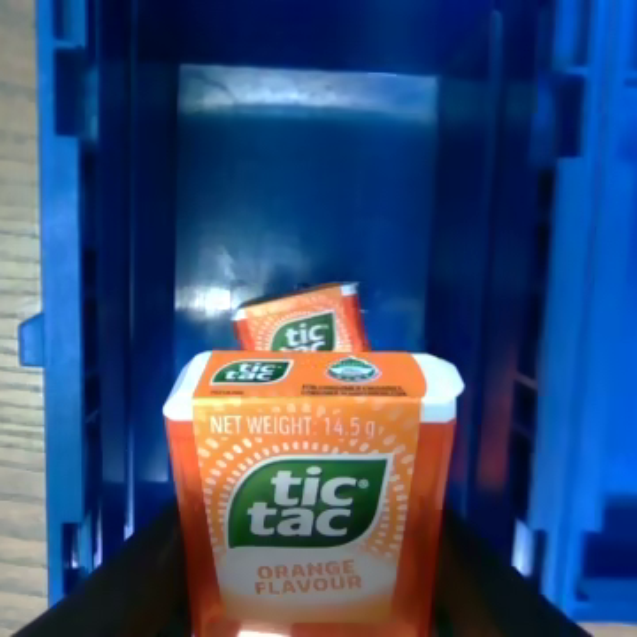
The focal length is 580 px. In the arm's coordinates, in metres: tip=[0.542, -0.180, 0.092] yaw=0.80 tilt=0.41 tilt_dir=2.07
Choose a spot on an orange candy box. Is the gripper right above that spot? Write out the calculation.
Orange candy box: at (315, 496)
Where the gripper would land: (300, 532)
Offset right in the image: about 0.000 m
Offset up in the image: about 0.014 m
Image right, in the arm's axes = (cos(yaw), sin(yaw)) = (cos(0.80), sin(0.80)) = (0.697, 0.717)
Image up, in the arm's axes = (-sin(yaw), cos(yaw)) = (-0.717, 0.697)
Move = offset right * image right + offset up * image up = 0.000 * (0.697, 0.717) + 0.014 * (-0.717, 0.697) = (-0.010, 0.010) m
Goal = tip + move = (0.542, -0.180) + (-0.010, 0.010) = (0.532, -0.170) m
Length of the move = sqrt((-0.010)^2 + 0.010^2) = 0.014 m
Lined up (within 0.02 m)? 0.014 < 0.02, so yes
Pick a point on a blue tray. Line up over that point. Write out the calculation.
Blue tray: at (91, 266)
Where the gripper would land: (300, 532)
Offset right in the image: about -0.036 m
Offset up in the image: about 0.044 m
Image right, in the arm's axes = (cos(yaw), sin(yaw)) = (cos(0.80), sin(0.80)) = (0.697, 0.717)
Image up, in the arm's axes = (-sin(yaw), cos(yaw)) = (-0.717, 0.697)
Move = offset right * image right + offset up * image up = -0.036 * (0.697, 0.717) + 0.044 * (-0.717, 0.697) = (-0.057, 0.005) m
Goal = tip + move = (0.542, -0.180) + (-0.057, 0.005) = (0.485, -0.175) m
Length of the move = sqrt((-0.057)^2 + 0.005^2) = 0.057 m
Already lined up (within 0.02 m)? 0.057 >= 0.02, so no
